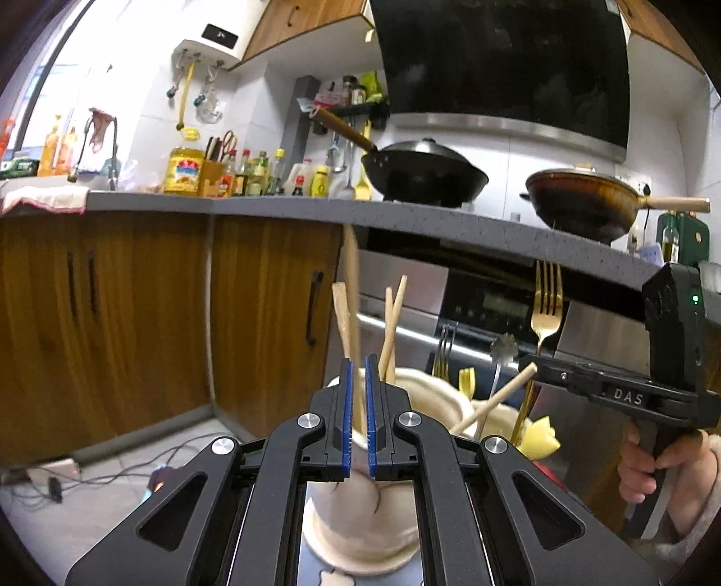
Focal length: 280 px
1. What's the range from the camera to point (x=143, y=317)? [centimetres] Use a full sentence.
In camera coordinates, point (x=143, y=317) has a depth of 58.7cm.
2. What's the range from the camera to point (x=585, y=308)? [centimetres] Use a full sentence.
In camera coordinates, point (x=585, y=308) has a depth of 29.7cm.
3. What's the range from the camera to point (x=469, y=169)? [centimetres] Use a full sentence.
In camera coordinates, point (x=469, y=169) has a depth of 57.8cm.
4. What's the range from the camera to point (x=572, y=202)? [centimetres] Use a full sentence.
In camera coordinates, point (x=572, y=202) has a depth of 42.6cm.
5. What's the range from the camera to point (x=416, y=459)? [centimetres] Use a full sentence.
In camera coordinates, point (x=416, y=459) has a depth of 6.7cm.
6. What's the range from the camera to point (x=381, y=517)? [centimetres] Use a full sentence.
In camera coordinates, point (x=381, y=517) has a depth of 10.8cm.
